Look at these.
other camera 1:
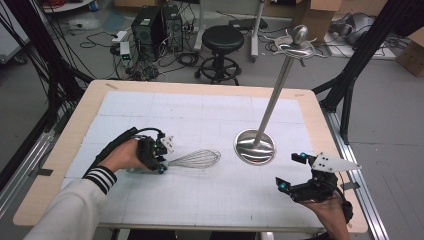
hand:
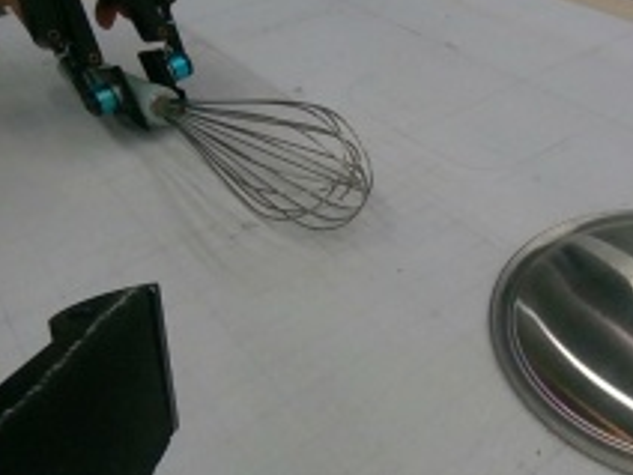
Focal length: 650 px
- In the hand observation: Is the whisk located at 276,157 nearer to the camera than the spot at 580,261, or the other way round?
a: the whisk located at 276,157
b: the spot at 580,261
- b
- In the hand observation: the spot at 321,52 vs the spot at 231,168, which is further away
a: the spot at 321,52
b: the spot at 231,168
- a
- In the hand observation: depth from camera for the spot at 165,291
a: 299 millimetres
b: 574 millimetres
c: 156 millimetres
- a
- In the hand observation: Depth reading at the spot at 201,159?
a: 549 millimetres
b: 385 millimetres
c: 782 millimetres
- b
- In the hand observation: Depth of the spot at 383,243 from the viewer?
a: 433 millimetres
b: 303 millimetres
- b
